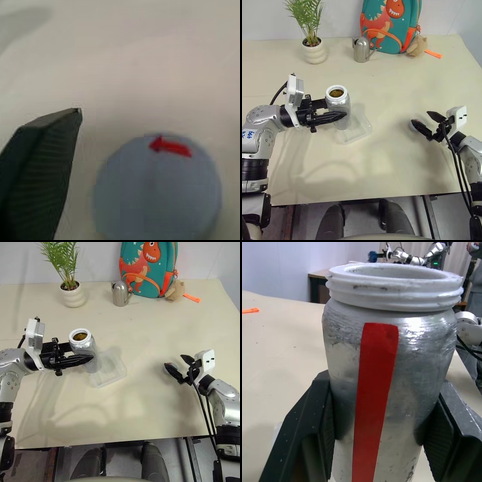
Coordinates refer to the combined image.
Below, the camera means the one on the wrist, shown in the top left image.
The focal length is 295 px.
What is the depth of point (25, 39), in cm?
22.1
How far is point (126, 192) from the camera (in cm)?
10.0
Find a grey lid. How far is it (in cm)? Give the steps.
Position in the image: (156, 197)
Opposite edges: (92, 197), (221, 197)
Span in pixels = 221 - 92 = 129 px
True span ~ 4.5 cm
Depth = focal length * true span / span in pixels = 295 * 4.5 / 129 = 10.3 cm
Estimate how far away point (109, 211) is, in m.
0.098
